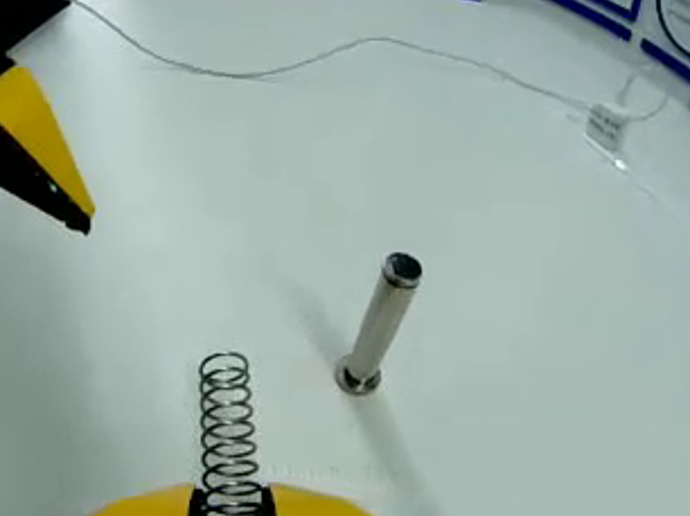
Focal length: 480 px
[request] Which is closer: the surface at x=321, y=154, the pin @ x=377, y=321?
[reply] The pin @ x=377, y=321, it seems.
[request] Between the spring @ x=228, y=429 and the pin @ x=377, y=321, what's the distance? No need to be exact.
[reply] I get 6 centimeters.
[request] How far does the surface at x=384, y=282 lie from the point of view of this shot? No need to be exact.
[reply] 13 centimeters or so.
